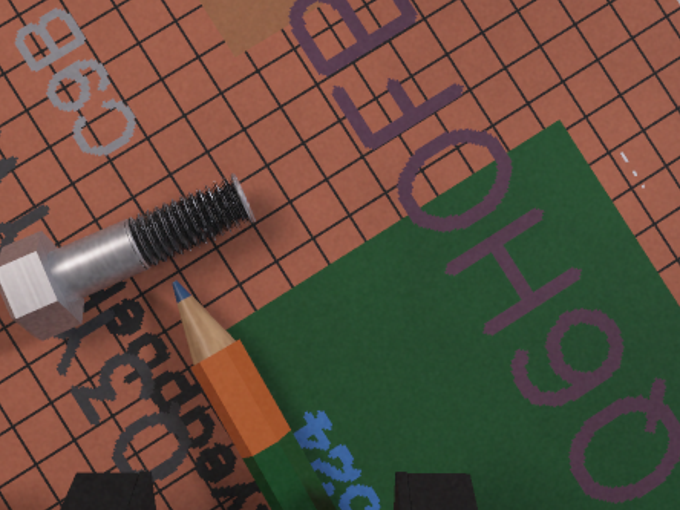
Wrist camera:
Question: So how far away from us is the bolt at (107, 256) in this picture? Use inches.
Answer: Its depth is about 5.2 inches.

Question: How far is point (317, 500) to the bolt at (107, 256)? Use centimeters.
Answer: 5.6 centimeters or so.

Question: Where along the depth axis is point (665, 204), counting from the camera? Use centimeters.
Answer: Looks like 15.0 centimeters.

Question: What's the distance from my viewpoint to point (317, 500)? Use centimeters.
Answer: 13.7 centimeters or so.

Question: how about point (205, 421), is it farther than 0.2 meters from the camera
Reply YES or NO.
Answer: NO.

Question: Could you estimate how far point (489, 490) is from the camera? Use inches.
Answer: Approximately 5.7 inches.

